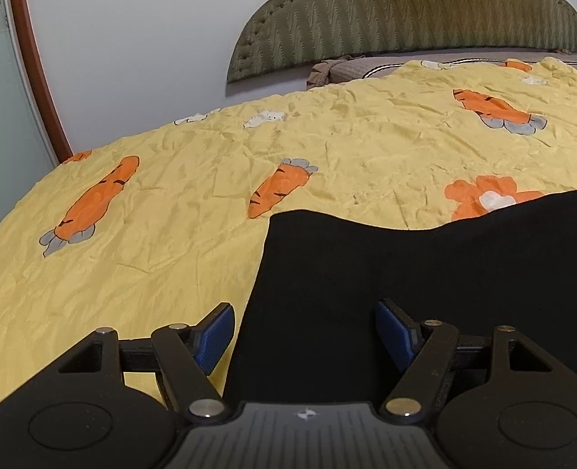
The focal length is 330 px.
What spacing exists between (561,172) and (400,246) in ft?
0.73

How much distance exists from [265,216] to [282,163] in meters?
0.10

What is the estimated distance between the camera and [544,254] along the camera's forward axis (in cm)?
15.8

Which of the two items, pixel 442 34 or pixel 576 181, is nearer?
pixel 576 181

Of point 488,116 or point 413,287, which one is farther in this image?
point 488,116

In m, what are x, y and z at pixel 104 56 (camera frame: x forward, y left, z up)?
(1.005, 0.713, 0.669)

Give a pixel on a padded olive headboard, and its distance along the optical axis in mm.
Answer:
(407, 6), 1049 mm

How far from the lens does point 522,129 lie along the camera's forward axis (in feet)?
1.10

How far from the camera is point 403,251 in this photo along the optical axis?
0.650ft

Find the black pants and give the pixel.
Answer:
(465, 270)

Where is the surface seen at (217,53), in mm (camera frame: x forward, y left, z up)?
(1093, 269, 663)

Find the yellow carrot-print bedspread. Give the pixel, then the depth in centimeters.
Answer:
(174, 222), 30.4 centimeters

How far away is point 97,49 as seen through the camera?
98.4 cm

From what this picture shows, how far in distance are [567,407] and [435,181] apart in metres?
0.26

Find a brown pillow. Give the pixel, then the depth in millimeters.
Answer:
(335,70), 1091 millimeters

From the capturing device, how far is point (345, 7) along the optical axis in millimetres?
1034

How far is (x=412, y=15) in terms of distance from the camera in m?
1.07

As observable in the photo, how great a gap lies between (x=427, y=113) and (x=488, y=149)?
0.13m

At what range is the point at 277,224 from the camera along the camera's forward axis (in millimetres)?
220

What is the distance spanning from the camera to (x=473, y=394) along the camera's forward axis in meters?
0.06
